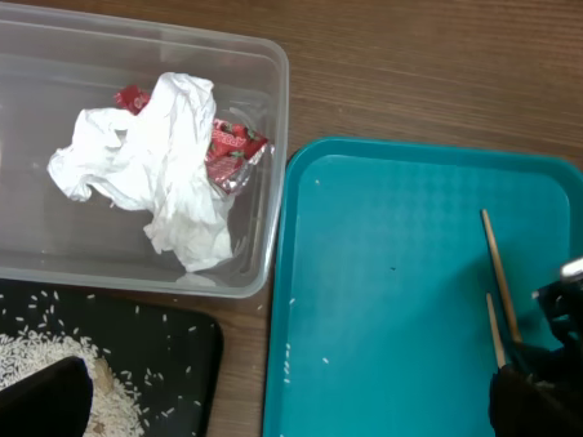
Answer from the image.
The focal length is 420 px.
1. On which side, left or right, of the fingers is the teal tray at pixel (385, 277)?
right
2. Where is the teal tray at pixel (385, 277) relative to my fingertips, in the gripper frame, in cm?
right: 8.7cm; down: 14.0cm; forward: 26.7cm
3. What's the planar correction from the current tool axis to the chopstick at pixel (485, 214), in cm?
right: 18.8cm; down: 9.0cm
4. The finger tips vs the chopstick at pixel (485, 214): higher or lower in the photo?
lower
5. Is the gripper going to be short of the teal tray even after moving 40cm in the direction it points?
no
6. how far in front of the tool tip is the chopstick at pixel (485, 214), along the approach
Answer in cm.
30.3cm
